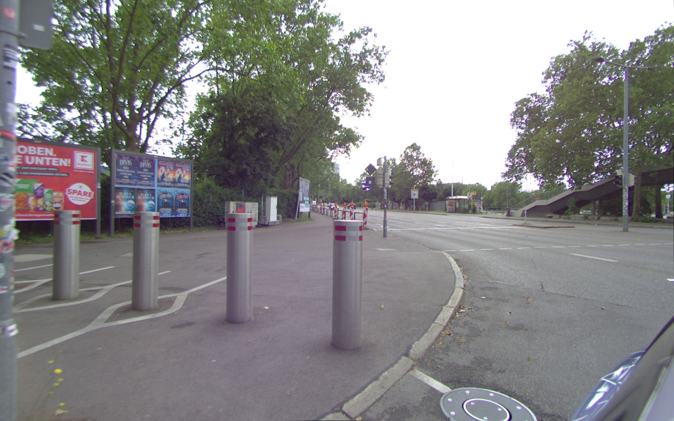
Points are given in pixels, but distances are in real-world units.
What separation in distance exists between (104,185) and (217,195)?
6342 millimetres

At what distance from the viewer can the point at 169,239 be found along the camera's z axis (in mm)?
12945

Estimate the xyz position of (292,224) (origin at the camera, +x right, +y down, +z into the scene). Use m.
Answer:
(-2.58, 1.09, 22.56)

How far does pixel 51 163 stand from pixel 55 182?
25.7 inches

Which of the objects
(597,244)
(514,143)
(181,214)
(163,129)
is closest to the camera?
(597,244)

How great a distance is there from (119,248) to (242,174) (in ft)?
42.2

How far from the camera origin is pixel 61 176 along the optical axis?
12.7 meters

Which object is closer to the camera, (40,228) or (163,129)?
(40,228)

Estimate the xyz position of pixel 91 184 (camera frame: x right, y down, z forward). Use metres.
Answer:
(-9.34, -0.84, 13.51)

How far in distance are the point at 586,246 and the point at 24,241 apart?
14.4 metres

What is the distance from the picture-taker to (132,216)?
14.8 m

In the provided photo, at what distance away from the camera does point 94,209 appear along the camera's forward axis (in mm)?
13573

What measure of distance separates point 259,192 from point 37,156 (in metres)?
13.2

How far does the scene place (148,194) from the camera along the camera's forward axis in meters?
15.5

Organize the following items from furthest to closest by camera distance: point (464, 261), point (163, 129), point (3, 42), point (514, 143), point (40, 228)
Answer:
point (514, 143)
point (163, 129)
point (40, 228)
point (464, 261)
point (3, 42)

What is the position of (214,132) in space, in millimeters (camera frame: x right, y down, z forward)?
(-7428, -4501, 21970)

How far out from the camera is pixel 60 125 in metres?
30.0

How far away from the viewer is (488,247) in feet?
38.7

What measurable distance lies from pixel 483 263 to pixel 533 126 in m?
51.2

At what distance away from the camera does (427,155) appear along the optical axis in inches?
2985

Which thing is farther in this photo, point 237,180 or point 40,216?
point 237,180

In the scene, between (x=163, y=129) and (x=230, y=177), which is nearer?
(x=230, y=177)

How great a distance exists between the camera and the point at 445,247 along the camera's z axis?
12.0m
